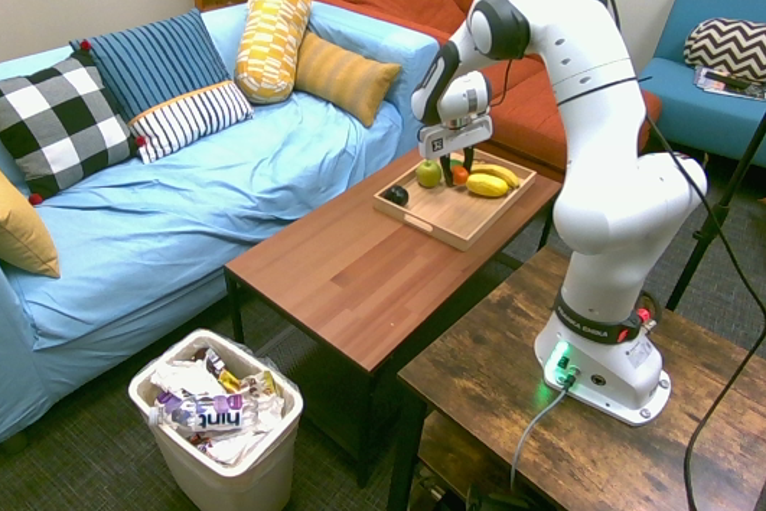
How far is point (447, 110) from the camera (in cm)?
124.2
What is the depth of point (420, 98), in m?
1.248
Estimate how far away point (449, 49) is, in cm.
110.4
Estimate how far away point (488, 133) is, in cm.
145.3
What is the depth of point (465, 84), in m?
1.249
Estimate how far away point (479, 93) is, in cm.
124.9
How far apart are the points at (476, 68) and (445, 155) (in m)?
0.367
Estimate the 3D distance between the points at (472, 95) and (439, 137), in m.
0.181
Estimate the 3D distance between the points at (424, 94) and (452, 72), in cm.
12.2
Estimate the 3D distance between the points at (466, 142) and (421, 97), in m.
0.255
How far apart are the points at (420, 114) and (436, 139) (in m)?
0.158
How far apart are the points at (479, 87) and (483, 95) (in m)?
0.021
